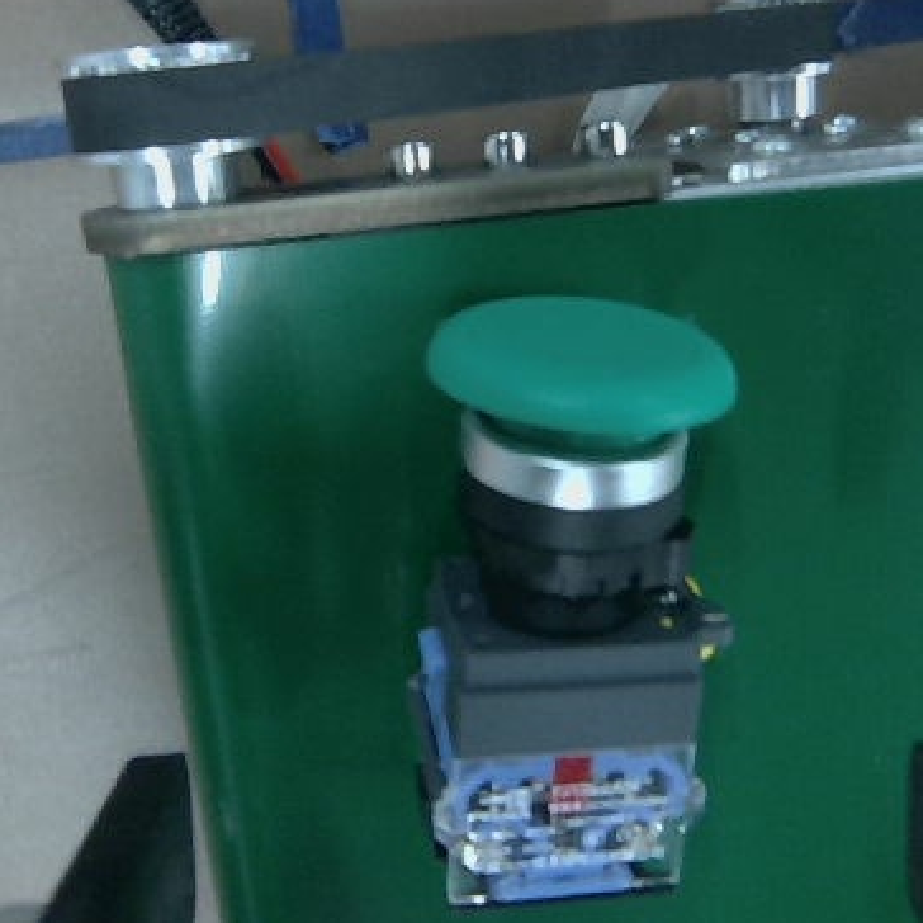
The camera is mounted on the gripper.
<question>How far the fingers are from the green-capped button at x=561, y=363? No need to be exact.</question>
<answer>It's 6 cm.</answer>
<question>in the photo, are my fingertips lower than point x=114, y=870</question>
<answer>No.</answer>
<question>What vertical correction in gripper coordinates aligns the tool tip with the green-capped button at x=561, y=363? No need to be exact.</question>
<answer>Shift 6 cm up.</answer>
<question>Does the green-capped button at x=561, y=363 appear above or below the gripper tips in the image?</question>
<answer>In the image, the green-capped button at x=561, y=363 is above the gripper tips.</answer>
